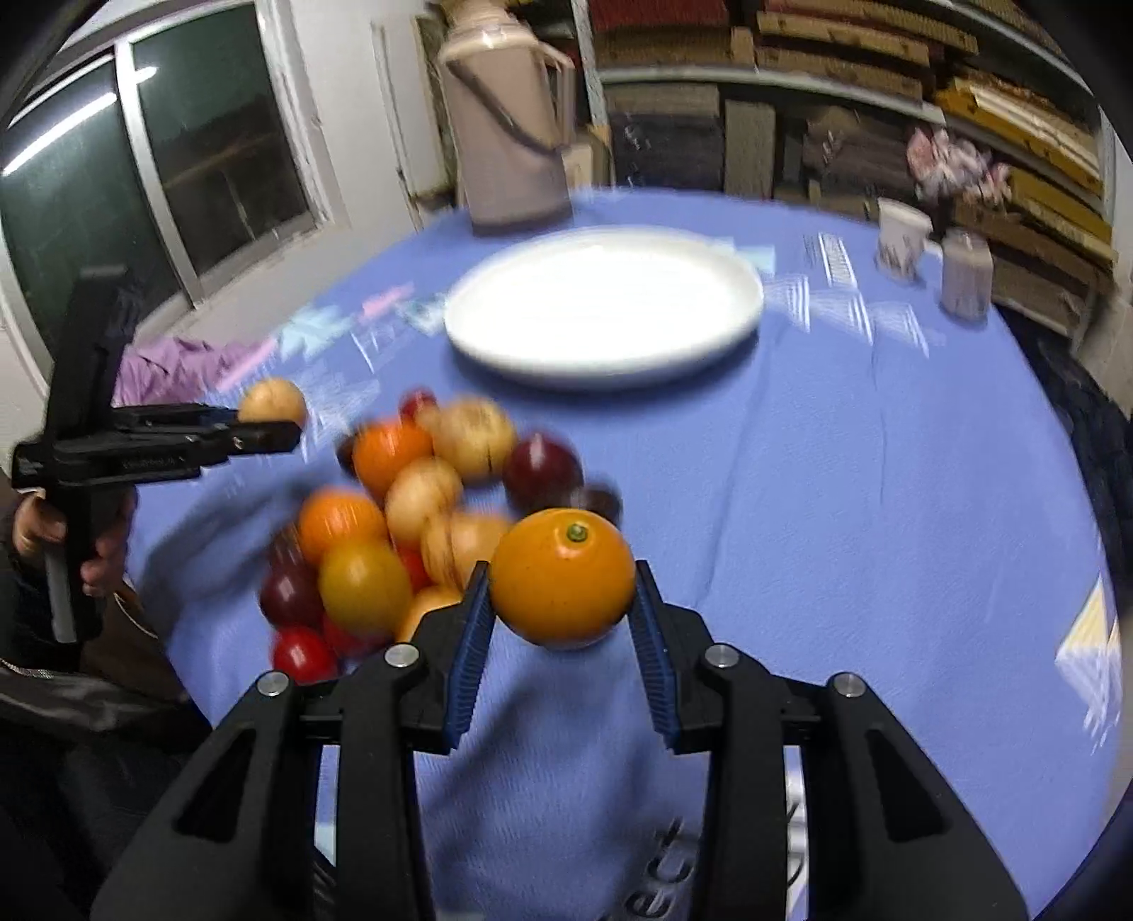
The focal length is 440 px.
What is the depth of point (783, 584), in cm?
17.1
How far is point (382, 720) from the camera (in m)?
0.056
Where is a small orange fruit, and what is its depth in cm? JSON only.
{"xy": [560, 574], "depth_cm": 9.5}
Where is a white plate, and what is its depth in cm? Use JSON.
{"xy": [619, 305], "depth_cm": 34.8}
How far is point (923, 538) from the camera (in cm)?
16.6
